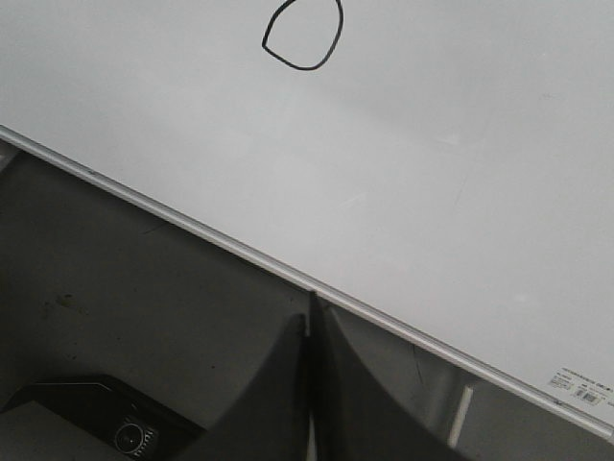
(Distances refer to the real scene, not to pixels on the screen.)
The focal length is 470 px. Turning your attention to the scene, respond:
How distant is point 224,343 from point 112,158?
2.369 feet

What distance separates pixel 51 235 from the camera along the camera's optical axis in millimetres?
1218

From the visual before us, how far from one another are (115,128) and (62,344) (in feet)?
2.717

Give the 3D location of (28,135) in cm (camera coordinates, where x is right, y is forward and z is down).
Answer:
(-30.3, 52.5, -9.2)

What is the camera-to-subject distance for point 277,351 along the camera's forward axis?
0.092m

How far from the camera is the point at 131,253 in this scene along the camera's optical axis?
1.201 meters

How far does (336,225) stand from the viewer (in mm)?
439

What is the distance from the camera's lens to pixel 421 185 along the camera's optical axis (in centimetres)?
39.0

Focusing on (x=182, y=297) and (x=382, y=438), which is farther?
(x=182, y=297)

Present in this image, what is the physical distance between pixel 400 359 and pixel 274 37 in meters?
0.929

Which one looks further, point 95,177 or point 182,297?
point 182,297

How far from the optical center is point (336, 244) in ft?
1.472

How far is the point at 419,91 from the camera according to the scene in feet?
1.166

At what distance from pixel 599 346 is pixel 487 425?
0.723 metres

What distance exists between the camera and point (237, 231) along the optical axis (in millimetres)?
484

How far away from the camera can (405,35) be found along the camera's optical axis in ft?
1.117

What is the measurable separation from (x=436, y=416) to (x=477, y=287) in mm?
783

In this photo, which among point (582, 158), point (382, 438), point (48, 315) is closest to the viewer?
point (382, 438)

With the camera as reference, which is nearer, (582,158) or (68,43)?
(582,158)

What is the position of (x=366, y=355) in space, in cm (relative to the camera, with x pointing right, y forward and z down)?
(15.0, 113.1, 32.5)

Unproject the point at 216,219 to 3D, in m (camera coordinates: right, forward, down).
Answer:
(-0.090, 0.486, 0.000)

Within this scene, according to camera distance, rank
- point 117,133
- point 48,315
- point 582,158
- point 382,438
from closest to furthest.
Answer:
1. point 382,438
2. point 582,158
3. point 117,133
4. point 48,315

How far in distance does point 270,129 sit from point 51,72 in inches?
9.27
